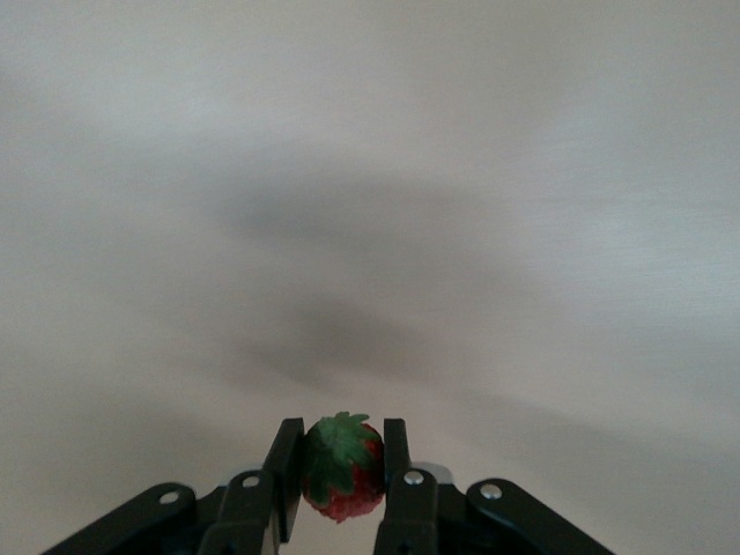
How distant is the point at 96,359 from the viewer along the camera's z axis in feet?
0.955

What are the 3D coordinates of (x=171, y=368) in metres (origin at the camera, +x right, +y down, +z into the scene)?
(-0.126, 0.056, 0.279)

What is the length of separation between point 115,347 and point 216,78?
0.589 feet

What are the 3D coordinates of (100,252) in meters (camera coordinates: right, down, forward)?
(-0.171, -0.017, 0.279)

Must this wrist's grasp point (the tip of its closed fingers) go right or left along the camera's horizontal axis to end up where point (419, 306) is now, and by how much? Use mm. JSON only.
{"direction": "right", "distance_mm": 35}

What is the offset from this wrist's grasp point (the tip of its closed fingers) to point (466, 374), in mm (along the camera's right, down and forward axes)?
(61, -9, 74)

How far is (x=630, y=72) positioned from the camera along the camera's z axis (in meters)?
0.202

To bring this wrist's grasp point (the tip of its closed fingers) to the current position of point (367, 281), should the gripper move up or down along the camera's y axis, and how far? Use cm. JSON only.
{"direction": "up", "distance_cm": 5.9}

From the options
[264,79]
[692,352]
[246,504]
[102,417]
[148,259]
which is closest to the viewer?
[246,504]

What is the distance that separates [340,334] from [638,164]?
6.74 inches

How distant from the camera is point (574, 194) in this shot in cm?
21.5

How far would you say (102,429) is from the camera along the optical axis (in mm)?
298

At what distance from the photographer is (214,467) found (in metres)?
0.281

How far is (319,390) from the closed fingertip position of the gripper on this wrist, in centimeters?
9.7

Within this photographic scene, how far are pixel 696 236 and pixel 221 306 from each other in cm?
25.0

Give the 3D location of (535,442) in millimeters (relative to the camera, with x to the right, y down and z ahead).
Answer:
(86, 86, 234)

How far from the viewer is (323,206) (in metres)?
0.244

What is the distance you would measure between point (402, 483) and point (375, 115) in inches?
7.12

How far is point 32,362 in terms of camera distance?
0.303m

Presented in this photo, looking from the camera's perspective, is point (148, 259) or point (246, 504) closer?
point (246, 504)

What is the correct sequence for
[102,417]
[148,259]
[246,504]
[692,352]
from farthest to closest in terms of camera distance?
[102,417]
[148,259]
[692,352]
[246,504]

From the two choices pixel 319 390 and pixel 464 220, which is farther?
pixel 319 390

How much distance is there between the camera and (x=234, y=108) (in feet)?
0.813

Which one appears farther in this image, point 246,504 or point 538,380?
point 538,380

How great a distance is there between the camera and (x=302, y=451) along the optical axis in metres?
0.148

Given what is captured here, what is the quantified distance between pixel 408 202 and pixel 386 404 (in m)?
0.111

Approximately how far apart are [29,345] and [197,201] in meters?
0.164
